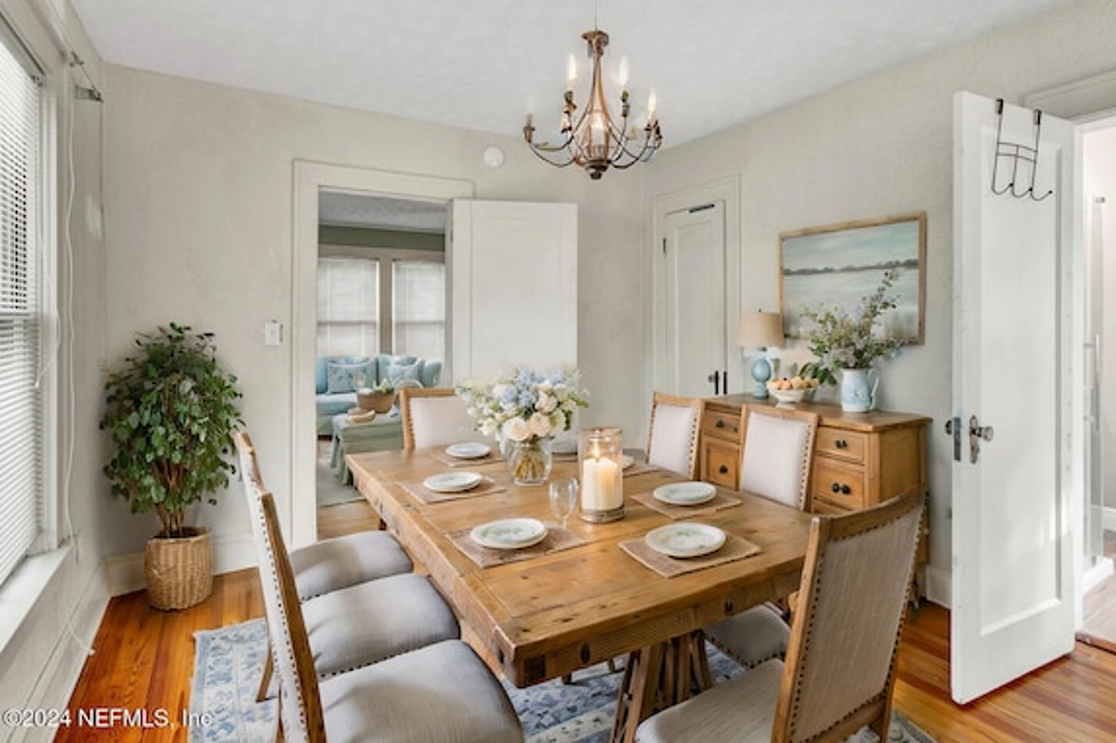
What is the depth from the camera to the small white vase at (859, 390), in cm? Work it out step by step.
Edges: (859, 368), (859, 413)
True size parallel to the image plane ≈ 21.2 cm
Size in the image = 413 - 368 = 45 px
Focal length ≈ 630 px
Depth = focal length × true size / size in the image = 630 × 21.2 / 45 = 296.8 cm
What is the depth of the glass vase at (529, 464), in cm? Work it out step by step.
Edges: (529, 440), (529, 485)
True size parallel to the image plane ≈ 15.9 cm
Size in the image = 485 - 440 = 45 px
Depth = focal length × true size / size in the image = 630 × 15.9 / 45 = 222.6 cm
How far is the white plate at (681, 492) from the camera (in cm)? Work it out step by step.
Edges: (652, 495), (716, 492)
True size parallel to the image plane ≈ 20.5 cm
Size in the image = √((716 - 652)² + (495 - 492)²) = 64 px
Depth = focal length × true size / size in the image = 630 × 20.5 / 64 = 201.8 cm
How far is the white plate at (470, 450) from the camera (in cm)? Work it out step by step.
Edges: (445, 450), (491, 450)
True size parallel to the image plane ≈ 19.1 cm
Size in the image = 491 - 445 = 46 px
Depth = focal length × true size / size in the image = 630 × 19.1 / 46 = 261.6 cm
